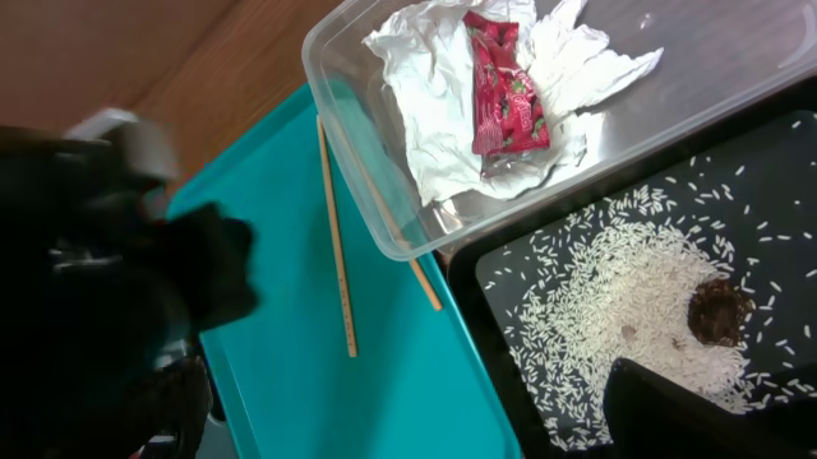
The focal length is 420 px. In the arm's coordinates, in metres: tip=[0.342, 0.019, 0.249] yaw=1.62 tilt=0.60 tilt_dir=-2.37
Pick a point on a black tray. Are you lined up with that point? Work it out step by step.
Black tray: pixel (790, 166)
Spot straight below the gripper: (540, 275)
Error right in the image ≈ 0.152 m
Error up in the image ≈ 0.077 m
Image right, in the arm's axes = (cos(yaw), sin(yaw)) = (cos(1.62), sin(1.62)) = (-0.049, 0.999)
Image up, in the arm's axes = (-sin(yaw), cos(yaw)) = (-0.999, -0.049)
Move = error right * image right + error up * image up = 0.152 * (-0.049, 0.999) + 0.077 * (-0.999, -0.049) = (-0.084, 0.148) m
Goal = tip + move = (0.342, 0.019) + (-0.084, 0.148) = (0.258, 0.167) m
Distance to move = sqrt((-0.084)^2 + 0.148^2) = 0.170 m
Lined up (within 0.02 m)? 0.170 >= 0.02, so no
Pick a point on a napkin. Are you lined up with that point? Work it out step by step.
Napkin: pixel (421, 88)
Spot straight below the gripper: (540, 275)
Error right in the image ≈ -0.095 m
Error up in the image ≈ 0.156 m
Image right, in the arm's axes = (cos(yaw), sin(yaw)) = (cos(1.62), sin(1.62)) = (-0.049, 0.999)
Image up, in the arm's axes = (-sin(yaw), cos(yaw)) = (-0.999, -0.049)
Move = error right * image right + error up * image up = -0.095 * (-0.049, 0.999) + 0.156 * (-0.999, -0.049) = (-0.151, -0.103) m
Goal = tip + move = (0.342, 0.019) + (-0.151, -0.103) = (0.191, -0.084) m
Distance to move = sqrt((-0.151)^2 + (-0.103)^2) = 0.183 m
Lined up (within 0.02 m)? 0.183 >= 0.02, so no
